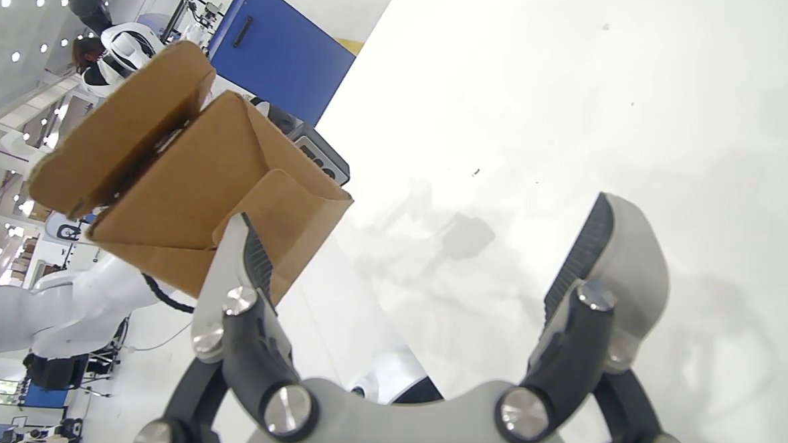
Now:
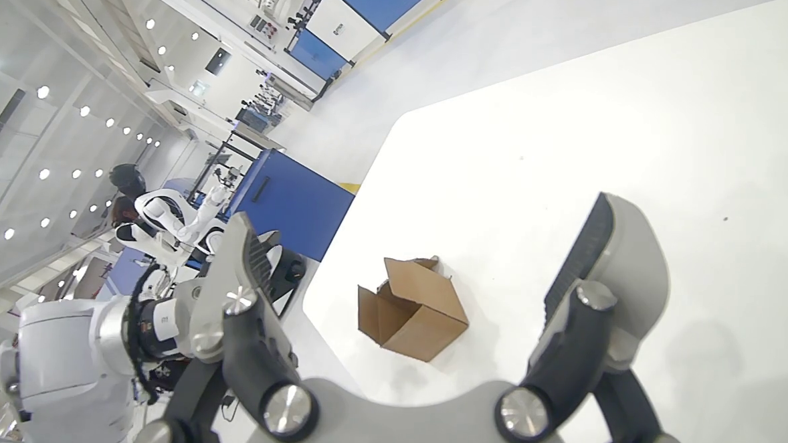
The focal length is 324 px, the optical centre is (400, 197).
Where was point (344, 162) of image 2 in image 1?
[342, 13]
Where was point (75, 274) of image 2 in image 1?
[57, 112]
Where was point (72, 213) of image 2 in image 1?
[43, 47]
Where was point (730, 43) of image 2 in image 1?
out of view
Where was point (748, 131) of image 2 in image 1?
out of view
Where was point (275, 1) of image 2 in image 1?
out of view
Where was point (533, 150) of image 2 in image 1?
[629, 10]
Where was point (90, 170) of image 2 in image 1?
out of view
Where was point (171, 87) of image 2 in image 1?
out of view
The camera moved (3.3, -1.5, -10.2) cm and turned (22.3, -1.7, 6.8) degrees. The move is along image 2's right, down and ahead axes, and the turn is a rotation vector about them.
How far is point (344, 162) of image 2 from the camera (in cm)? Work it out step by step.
Same point in image 1: (342, 13)
Lens distortion: small
With the camera's turn undone = (342, 13) rotated by (-22.3, 1.7, -6.8) degrees = (347, 162)
Disparity in x = 347 - 344 = 3 px, too small to triangulate
Depth ≈ 350.0 cm
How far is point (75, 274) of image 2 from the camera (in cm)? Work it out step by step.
Same point in image 1: (57, 112)
Lens distortion: too large to triangulate
Depth ≈ 500.8 cm
